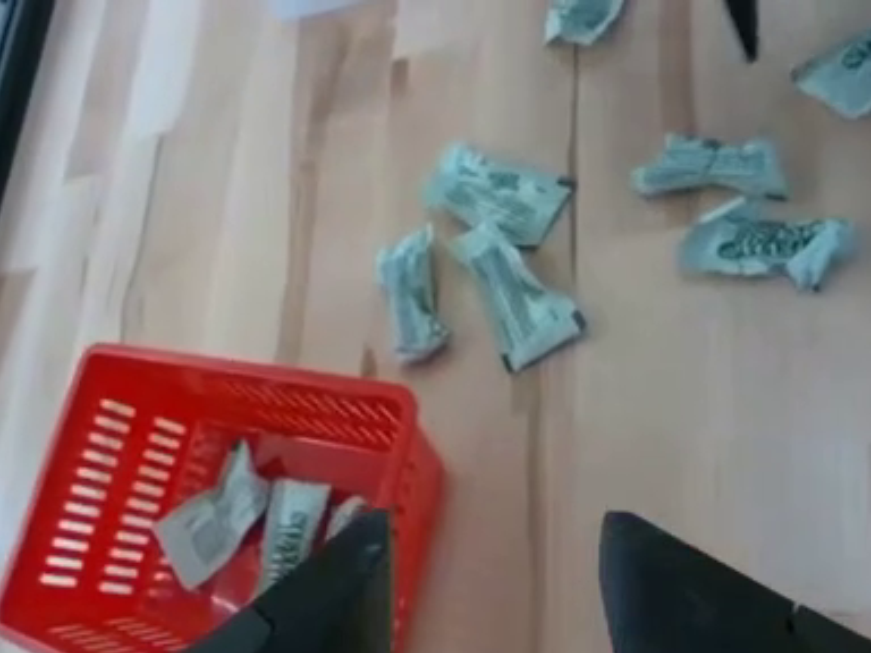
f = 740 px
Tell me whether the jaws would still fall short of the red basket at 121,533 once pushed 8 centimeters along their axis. yes
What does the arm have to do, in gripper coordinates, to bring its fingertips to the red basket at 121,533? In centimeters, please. left by 13.8; down by 9.3; forward by 16.8
